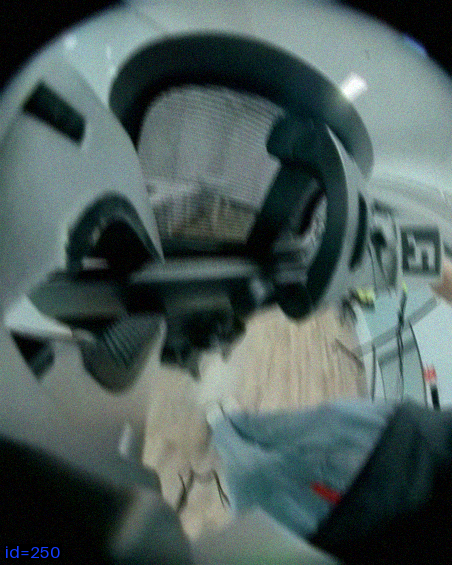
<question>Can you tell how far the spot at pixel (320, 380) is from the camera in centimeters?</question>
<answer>92.6cm</answer>
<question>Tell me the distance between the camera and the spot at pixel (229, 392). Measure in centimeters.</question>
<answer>76.7cm</answer>
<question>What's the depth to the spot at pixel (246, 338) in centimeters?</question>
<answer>107.3cm</answer>
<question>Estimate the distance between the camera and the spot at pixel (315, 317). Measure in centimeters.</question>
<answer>143.7cm</answer>
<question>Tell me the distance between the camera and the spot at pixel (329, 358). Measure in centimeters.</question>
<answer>109.7cm</answer>
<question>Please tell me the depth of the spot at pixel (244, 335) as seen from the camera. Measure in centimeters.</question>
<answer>108.4cm</answer>
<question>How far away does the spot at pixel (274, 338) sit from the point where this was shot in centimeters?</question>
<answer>112.9cm</answer>
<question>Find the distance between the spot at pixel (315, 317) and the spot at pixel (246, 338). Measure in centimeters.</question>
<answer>99.1cm</answer>
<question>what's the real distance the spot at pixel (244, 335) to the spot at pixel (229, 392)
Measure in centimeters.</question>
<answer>45.7cm</answer>
